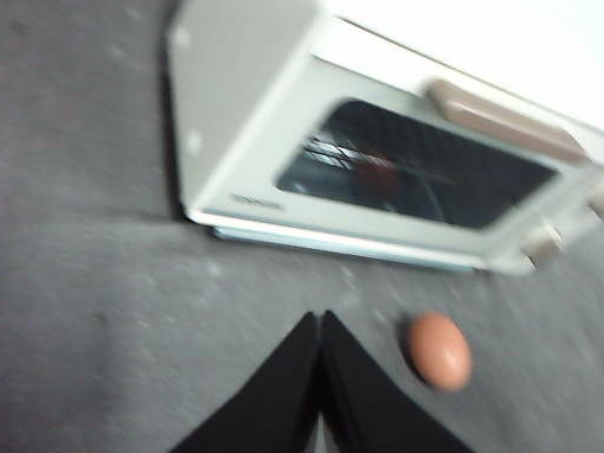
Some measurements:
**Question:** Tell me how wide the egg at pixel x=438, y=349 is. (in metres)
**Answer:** 0.046 m.

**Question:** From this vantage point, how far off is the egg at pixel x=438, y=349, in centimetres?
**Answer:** 41.2 cm.

